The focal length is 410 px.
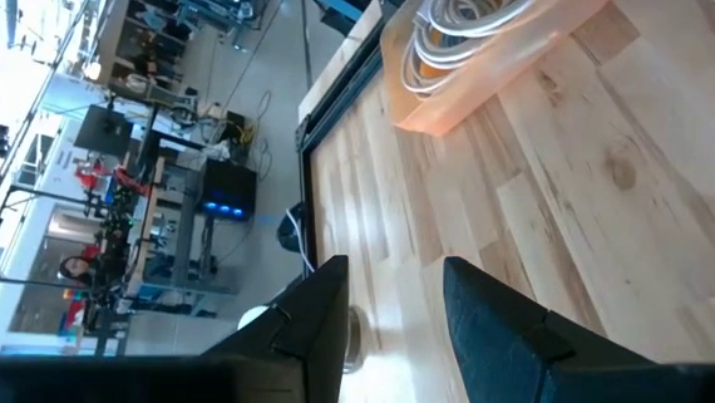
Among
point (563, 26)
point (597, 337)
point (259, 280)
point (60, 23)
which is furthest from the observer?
point (60, 23)

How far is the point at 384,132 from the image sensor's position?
2.116 ft

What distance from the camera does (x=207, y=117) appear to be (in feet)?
15.735

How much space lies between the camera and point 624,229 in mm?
311

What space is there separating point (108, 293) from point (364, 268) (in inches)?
147.67

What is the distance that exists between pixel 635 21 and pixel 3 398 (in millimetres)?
448

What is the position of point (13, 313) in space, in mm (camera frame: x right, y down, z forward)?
(-3348, 1086, 3934)

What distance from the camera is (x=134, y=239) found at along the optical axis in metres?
3.494

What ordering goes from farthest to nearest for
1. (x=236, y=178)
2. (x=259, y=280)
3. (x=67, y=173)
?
(x=67, y=173) → (x=236, y=178) → (x=259, y=280)

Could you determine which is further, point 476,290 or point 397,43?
point 397,43

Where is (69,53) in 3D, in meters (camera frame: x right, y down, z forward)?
(-3.341, -1.717, 4.766)

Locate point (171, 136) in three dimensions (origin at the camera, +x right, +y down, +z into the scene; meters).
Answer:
(-1.933, -0.676, 4.250)

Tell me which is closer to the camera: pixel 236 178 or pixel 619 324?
pixel 619 324

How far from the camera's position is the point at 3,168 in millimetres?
4117

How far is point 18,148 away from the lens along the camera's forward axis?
13.838ft

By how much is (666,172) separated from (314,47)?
374.5 cm

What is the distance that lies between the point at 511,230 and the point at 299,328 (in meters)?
0.368

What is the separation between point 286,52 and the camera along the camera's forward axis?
437.9 centimetres

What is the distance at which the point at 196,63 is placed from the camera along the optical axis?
562.5 centimetres

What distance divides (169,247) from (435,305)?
364.0 centimetres

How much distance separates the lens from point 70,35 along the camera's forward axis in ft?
15.736

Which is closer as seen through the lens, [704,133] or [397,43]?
[704,133]

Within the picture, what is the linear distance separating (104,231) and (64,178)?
1063 millimetres
